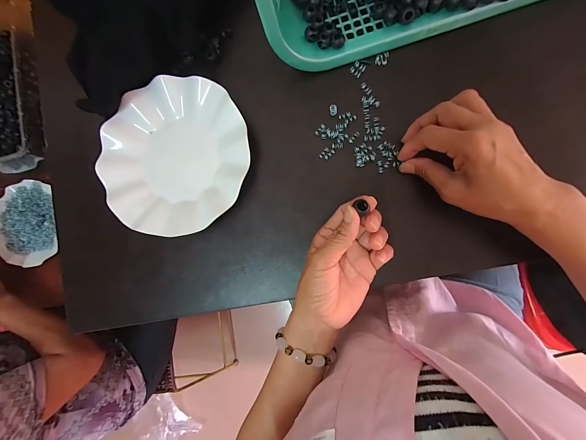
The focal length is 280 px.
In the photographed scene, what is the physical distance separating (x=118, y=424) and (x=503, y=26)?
0.96 metres

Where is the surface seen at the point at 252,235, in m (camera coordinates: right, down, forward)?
(-0.047, 0.018, 0.320)

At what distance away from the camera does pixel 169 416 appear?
1.02 m

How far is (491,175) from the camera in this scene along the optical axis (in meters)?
0.23

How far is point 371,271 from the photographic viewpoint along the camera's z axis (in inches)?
11.41

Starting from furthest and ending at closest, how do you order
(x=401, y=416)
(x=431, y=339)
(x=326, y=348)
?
1. (x=326, y=348)
2. (x=431, y=339)
3. (x=401, y=416)

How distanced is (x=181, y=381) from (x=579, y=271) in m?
0.89

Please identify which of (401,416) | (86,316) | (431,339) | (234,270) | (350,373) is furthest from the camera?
(86,316)

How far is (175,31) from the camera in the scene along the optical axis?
1.055 ft

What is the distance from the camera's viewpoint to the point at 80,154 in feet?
1.13

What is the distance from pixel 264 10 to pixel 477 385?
1.107ft

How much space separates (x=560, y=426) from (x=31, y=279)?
814 millimetres

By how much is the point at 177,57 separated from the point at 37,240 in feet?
1.72

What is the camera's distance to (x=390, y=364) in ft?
0.72

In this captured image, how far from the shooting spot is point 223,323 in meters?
1.00

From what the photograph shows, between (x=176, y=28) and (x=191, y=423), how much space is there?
1.22 metres

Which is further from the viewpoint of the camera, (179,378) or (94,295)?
(179,378)

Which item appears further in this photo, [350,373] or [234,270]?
[234,270]

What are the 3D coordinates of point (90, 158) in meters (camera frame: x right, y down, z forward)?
(-0.244, -0.074, 0.332)

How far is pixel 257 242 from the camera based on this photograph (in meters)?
0.32

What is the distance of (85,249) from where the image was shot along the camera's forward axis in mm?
354

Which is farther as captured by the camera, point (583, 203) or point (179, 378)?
point (179, 378)

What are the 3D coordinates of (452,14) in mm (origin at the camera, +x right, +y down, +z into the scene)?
(170, -218, 293)
